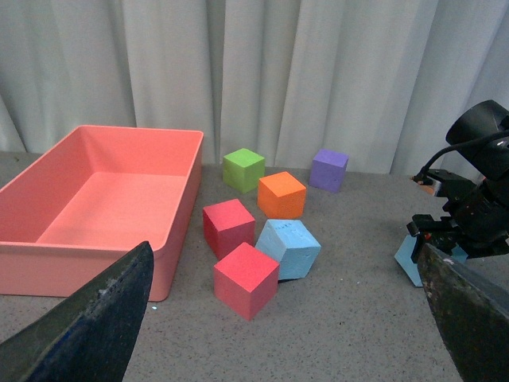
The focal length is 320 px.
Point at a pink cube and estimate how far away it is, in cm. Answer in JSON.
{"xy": [246, 274], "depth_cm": 37.8}
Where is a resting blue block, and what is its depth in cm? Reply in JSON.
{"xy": [403, 255], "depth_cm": 45.8}
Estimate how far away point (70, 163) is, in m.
0.571
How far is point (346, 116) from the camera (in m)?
0.660
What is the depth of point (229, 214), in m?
0.473
